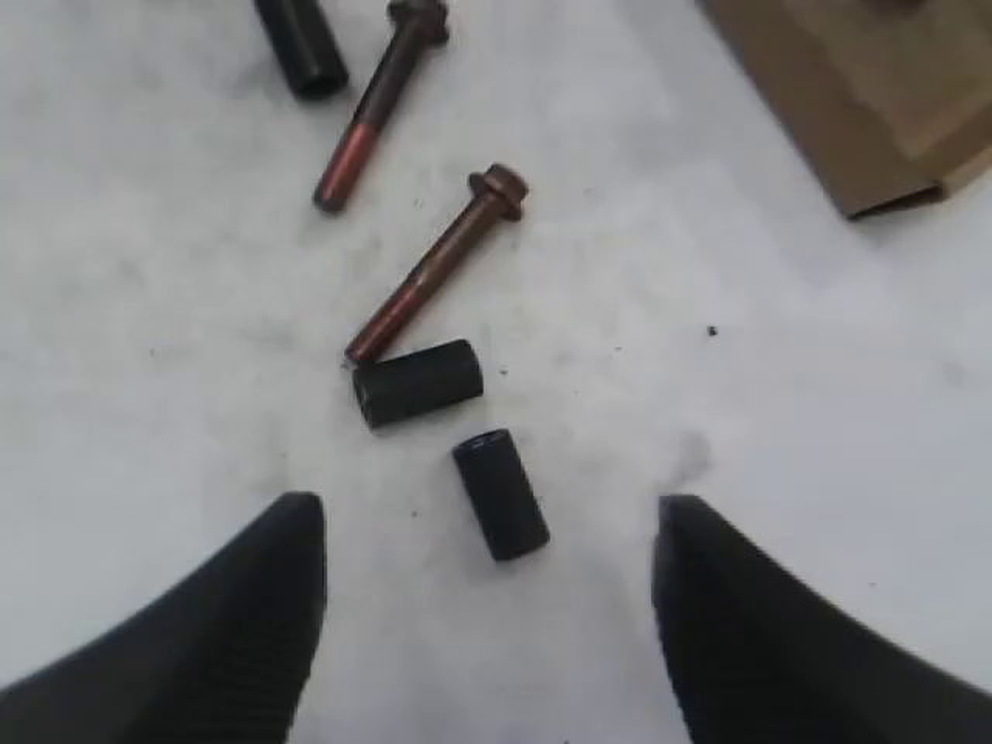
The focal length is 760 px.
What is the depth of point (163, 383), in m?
0.215
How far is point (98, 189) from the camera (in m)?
0.219
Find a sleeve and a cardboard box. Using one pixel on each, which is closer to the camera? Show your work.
Sleeve: pixel (498, 478), depth ≈ 22.2 cm
Cardboard box: pixel (868, 92), depth ≈ 28.4 cm
Depths: 22.2 < 28.4
Answer: sleeve
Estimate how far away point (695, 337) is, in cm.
26.0
